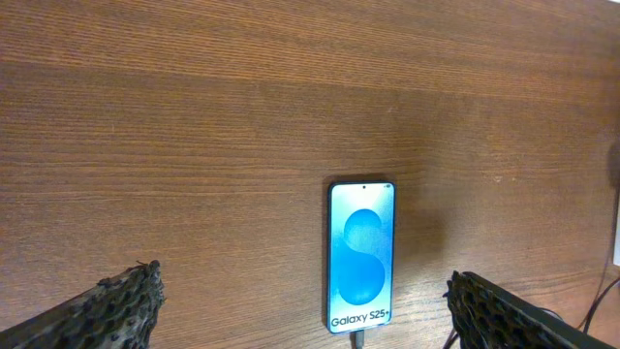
Input: Can u tell how long the close phone at (362,202) is
Options: 15.7 cm | 26.4 cm
Output: 15.7 cm
